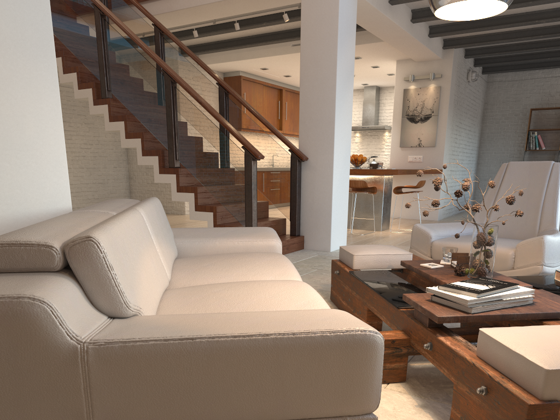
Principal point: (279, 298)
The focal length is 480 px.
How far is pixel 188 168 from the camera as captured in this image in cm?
510

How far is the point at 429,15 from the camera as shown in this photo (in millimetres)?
6507

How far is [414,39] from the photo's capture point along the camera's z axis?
6941mm

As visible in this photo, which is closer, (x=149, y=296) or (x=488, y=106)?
(x=149, y=296)

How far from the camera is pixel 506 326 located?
2148 millimetres

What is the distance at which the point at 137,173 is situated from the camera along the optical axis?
9.95 metres

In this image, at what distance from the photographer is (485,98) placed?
430 inches

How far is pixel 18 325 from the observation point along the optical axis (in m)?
1.12

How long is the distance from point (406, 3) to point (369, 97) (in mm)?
5680

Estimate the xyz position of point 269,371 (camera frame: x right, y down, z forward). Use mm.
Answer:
(-28, 189, 1245)

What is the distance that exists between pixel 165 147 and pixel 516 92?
874cm

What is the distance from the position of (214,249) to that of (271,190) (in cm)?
278

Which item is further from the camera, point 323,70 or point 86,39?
point 86,39

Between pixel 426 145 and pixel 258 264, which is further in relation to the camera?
pixel 426 145

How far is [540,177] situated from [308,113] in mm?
2572

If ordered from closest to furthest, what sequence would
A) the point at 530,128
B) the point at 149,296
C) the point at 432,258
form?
1. the point at 149,296
2. the point at 432,258
3. the point at 530,128

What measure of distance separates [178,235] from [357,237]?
394cm

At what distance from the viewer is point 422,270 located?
267 cm

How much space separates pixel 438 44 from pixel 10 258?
332 inches

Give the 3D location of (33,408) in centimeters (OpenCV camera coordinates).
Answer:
(-61, 27, 118)

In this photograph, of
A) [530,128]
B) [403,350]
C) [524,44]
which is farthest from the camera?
[530,128]

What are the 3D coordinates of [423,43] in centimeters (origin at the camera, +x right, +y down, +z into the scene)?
(216, -385, 719)

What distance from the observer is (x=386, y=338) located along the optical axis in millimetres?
2091
